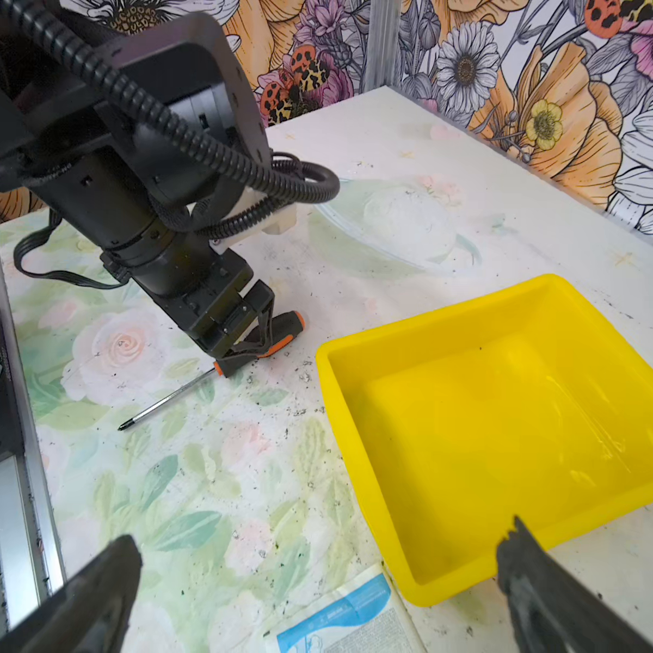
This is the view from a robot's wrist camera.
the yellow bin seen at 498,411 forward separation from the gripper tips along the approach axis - 213 mm
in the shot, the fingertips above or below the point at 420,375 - below
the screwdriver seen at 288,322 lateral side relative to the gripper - left
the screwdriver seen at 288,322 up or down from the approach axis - down
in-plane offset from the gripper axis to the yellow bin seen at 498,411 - 170 mm to the right / 118 mm down
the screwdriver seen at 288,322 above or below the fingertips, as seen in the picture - above
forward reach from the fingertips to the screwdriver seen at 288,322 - 278 mm
